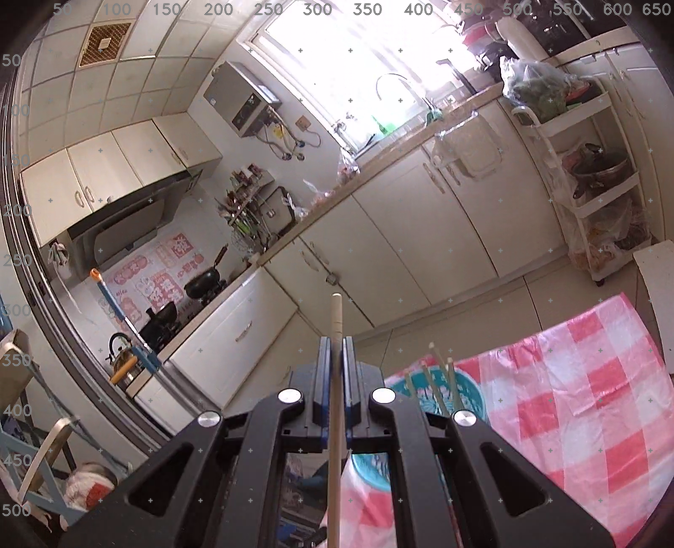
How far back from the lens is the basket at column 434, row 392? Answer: ~0.232 m.
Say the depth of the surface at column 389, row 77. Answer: ~1.169 m.
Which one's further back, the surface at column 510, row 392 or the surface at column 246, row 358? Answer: The surface at column 246, row 358.
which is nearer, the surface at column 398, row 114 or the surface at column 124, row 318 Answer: The surface at column 124, row 318.
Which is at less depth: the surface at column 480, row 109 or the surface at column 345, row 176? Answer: The surface at column 480, row 109.
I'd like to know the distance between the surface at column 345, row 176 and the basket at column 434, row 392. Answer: ~1.302 m.
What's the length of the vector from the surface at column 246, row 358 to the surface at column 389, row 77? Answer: ~1.768 m.
